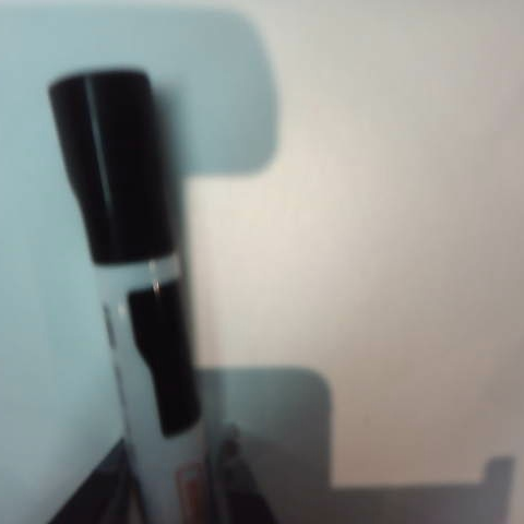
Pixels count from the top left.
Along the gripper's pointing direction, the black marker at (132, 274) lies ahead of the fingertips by 0.7 cm.
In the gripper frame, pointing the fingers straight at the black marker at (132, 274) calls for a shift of 0.6 cm left and 3.7 cm up.
